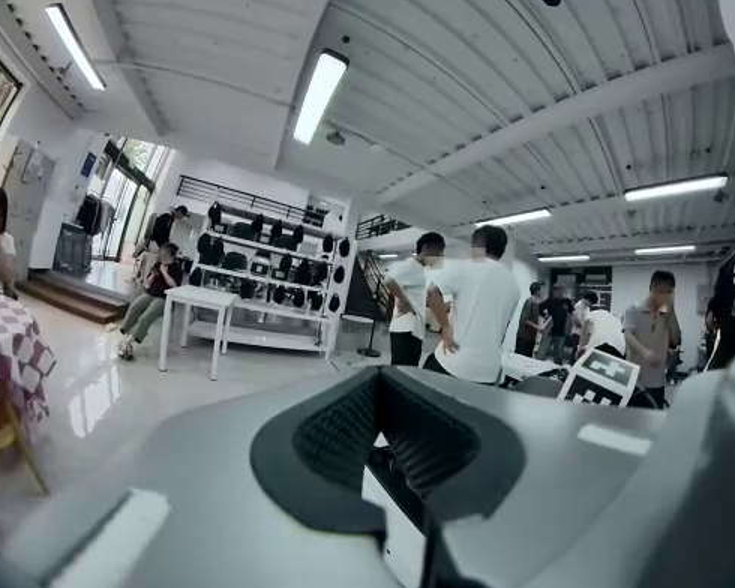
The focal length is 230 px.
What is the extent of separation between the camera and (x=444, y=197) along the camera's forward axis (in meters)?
3.538

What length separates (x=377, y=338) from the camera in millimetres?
4585

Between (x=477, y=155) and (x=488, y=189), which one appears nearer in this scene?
(x=477, y=155)

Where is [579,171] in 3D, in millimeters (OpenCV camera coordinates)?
(2651, -1434, 1872)

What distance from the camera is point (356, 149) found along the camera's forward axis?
2656 mm

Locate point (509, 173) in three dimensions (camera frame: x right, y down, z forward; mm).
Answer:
(1903, -1577, 2419)

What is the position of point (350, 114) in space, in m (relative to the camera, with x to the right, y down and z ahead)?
(-0.218, -1.916, 1.982)

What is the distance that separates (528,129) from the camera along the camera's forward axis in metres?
1.433

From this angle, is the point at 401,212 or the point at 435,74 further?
the point at 401,212

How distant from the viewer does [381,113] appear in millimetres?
1886

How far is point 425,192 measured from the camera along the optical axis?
354.9 centimetres

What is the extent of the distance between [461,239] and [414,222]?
121.8 cm

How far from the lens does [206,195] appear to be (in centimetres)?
635.6

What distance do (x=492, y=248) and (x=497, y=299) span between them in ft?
1.084

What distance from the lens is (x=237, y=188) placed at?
653.8 cm

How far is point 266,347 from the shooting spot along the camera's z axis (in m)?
3.227

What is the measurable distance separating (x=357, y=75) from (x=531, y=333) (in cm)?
415.7

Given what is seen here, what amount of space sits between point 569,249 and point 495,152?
4100mm

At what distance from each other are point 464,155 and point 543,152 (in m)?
0.953

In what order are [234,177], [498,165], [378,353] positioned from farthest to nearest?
[234,177], [378,353], [498,165]

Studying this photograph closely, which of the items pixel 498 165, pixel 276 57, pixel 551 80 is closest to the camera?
pixel 551 80

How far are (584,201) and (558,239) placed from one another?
2070 mm
